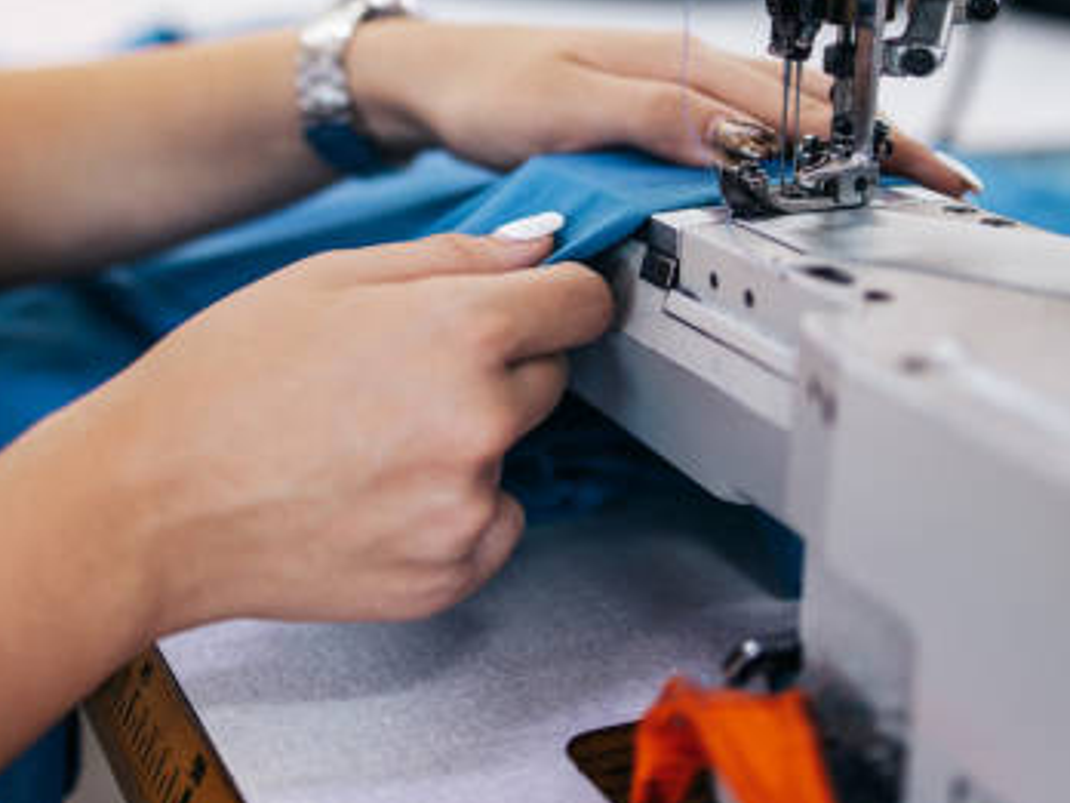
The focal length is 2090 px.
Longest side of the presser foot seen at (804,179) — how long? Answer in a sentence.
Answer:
I'd put the presser foot seen at (804,179) at 40 mm.
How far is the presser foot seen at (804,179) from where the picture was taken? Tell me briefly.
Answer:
Roughly 513 mm.
